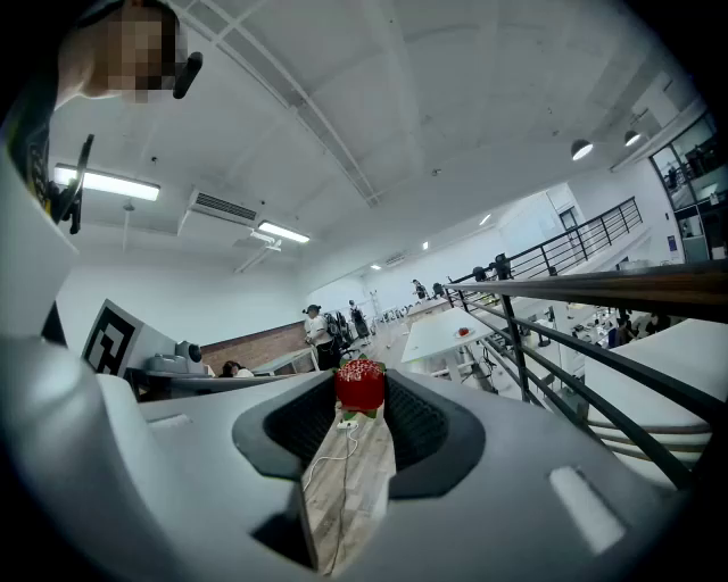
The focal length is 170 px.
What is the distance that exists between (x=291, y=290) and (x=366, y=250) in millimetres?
2306

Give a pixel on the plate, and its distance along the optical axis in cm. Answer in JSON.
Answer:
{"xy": [460, 333], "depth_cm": 100.6}

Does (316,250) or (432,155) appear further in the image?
(316,250)

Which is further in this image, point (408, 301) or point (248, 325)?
point (408, 301)

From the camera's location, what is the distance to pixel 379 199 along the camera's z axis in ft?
12.573

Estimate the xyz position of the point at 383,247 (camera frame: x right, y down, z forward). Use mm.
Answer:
(499, -930, 3982)

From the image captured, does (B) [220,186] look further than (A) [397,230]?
No

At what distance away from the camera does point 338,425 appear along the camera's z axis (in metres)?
1.529

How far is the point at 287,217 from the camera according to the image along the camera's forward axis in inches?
124.71

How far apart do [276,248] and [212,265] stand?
1428mm

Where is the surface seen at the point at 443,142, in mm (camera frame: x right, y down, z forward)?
(1563, -2806, 2559)

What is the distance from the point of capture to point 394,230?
3.856 metres

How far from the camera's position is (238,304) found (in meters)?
2.987

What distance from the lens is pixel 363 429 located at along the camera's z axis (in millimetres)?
1462

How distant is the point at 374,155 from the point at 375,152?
0.048 m

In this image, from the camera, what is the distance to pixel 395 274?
287.26 inches

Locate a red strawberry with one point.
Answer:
(358, 383)

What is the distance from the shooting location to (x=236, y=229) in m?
1.997

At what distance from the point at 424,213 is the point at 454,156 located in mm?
1525
